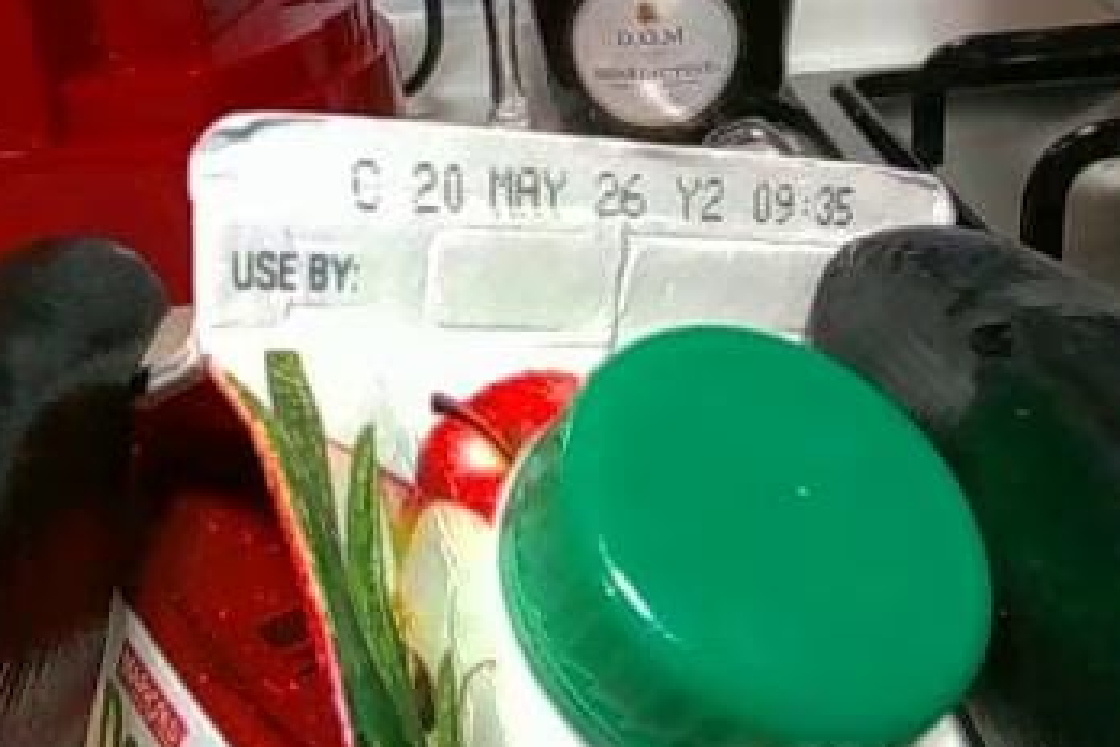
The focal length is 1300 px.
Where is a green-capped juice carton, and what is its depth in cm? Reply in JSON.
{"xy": [603, 542], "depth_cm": 6.9}
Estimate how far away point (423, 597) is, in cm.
7.9
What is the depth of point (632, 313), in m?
0.103
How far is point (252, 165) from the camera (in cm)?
9.4
